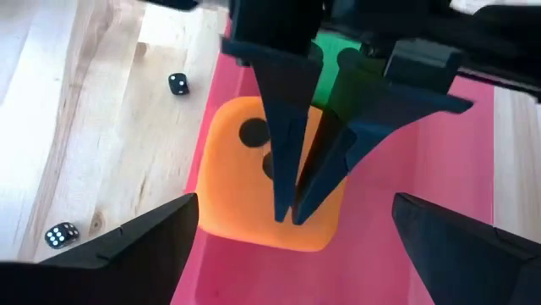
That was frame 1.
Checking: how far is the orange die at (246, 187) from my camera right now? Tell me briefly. Depth: 142 millimeters.
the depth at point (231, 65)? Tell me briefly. 241 millimeters or so.
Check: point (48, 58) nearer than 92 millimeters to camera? nope
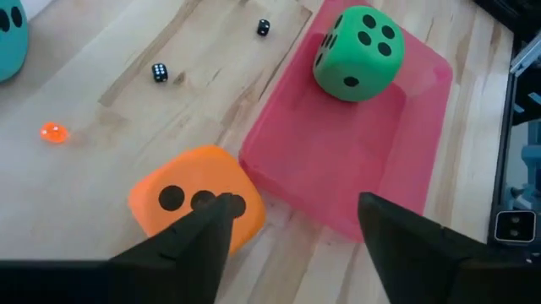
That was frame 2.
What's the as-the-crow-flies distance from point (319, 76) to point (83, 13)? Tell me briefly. Best guess: 262 millimeters.
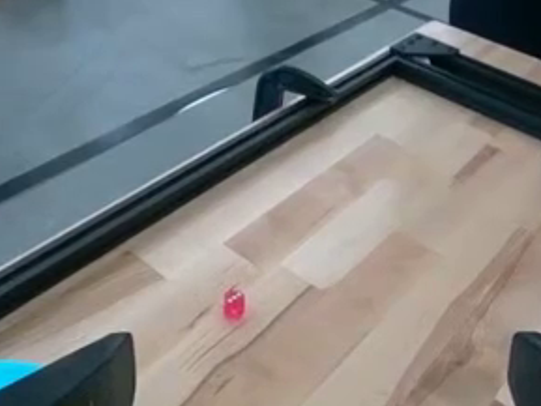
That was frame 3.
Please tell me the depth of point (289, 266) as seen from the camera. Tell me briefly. 449 millimeters.
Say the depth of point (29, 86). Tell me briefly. 2268 millimeters from the camera.
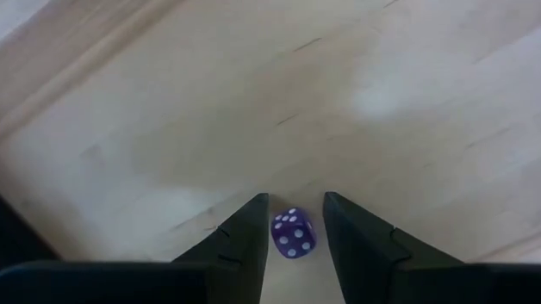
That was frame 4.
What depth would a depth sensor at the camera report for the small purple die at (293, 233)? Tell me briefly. It's roughly 101 millimeters from the lens.
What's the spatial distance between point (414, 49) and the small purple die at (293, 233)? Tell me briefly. Somewhere around 74 millimeters.
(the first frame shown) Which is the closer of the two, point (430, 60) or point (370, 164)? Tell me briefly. The nearer one is point (430, 60).
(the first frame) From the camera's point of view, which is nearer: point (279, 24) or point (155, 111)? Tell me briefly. Point (279, 24) is closer to the camera.
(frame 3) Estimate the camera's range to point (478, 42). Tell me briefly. 774 millimeters.
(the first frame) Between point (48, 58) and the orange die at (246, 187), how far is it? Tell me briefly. It's about 216 millimeters.
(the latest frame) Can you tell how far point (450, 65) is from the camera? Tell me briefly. Roughly 90 millimeters.
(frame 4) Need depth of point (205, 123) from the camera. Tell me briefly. It's about 100 millimeters away.
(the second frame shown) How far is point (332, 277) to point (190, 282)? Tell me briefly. I get 259 millimeters.
